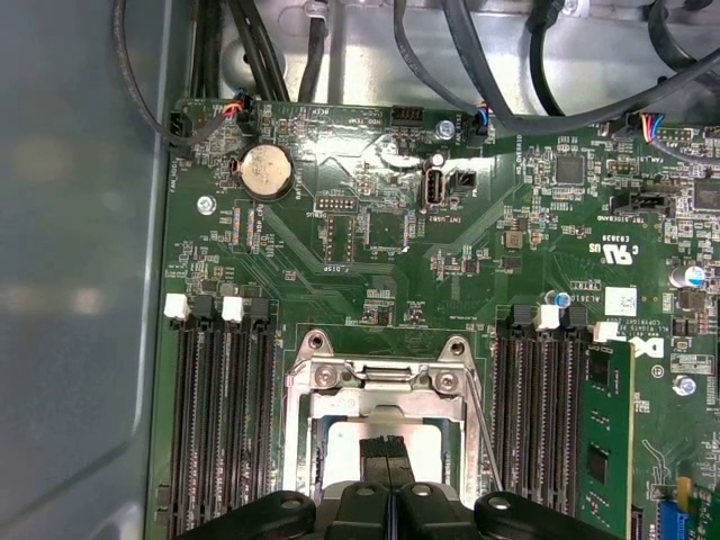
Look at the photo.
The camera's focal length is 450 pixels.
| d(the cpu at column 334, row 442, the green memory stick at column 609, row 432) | 97 mm |
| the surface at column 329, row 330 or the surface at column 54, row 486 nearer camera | The surface at column 54, row 486 |
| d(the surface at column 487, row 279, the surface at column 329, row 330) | 66 mm |
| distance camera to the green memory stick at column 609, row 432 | 154 mm |
